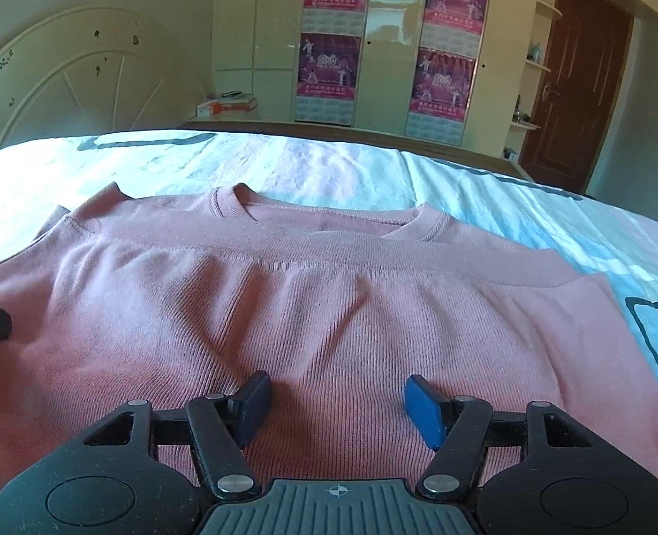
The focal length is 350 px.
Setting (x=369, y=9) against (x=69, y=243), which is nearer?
(x=69, y=243)

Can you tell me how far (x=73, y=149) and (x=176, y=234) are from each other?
416 millimetres

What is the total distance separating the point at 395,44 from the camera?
1.92m

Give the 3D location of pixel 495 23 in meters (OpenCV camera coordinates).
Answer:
(1.060, -1.643, 1.698)

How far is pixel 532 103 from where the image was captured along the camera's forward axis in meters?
2.33

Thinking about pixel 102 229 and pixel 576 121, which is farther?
pixel 576 121

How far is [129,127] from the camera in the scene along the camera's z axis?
133.2 cm

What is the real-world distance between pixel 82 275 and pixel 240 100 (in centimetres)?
225.3

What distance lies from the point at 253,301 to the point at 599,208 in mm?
519

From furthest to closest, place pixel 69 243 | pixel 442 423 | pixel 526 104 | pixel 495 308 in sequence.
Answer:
1. pixel 526 104
2. pixel 69 243
3. pixel 495 308
4. pixel 442 423

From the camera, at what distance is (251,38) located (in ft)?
6.42

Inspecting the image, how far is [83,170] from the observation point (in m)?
0.38

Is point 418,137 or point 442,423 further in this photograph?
point 418,137

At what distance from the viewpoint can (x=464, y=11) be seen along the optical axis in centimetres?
169.0

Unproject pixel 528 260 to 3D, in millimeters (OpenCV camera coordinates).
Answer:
(168, -9, 261)

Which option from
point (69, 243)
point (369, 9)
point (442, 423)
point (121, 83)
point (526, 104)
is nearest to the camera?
point (442, 423)

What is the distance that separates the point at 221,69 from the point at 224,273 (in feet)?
8.10

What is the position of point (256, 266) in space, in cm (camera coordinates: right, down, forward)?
(-4.4, -0.1, 21.0)

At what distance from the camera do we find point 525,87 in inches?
88.21

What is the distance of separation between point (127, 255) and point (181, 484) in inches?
8.27

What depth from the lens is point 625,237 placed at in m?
0.35

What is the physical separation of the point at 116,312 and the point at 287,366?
112 millimetres

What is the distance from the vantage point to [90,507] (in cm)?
3.9
